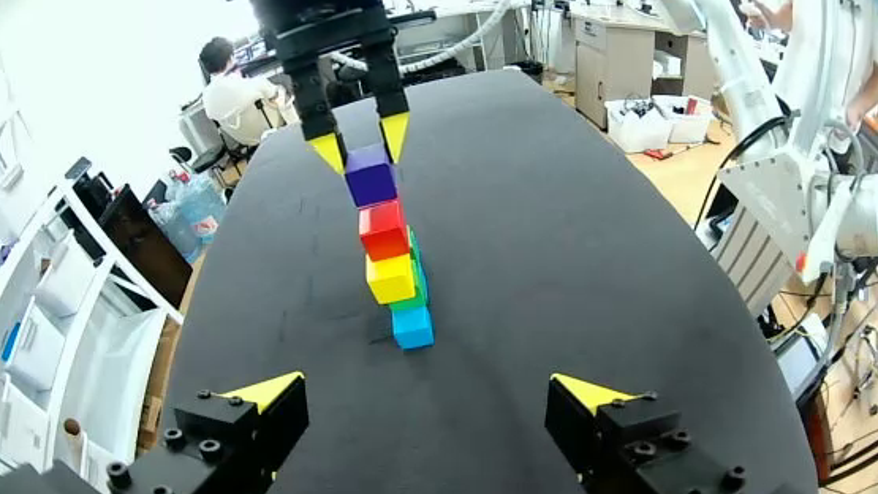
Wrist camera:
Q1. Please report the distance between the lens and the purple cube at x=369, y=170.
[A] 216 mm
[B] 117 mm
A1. A

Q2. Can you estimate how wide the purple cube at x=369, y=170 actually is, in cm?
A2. 3.2 cm

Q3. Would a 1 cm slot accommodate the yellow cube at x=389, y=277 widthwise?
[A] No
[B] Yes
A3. A

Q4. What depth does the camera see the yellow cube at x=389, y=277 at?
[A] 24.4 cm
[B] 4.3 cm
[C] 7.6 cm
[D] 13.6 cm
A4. A

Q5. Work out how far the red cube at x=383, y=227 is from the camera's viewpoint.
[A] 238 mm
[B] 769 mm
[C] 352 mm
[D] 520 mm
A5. A

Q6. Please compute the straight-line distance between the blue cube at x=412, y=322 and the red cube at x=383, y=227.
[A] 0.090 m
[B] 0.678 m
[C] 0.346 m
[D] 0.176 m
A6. A

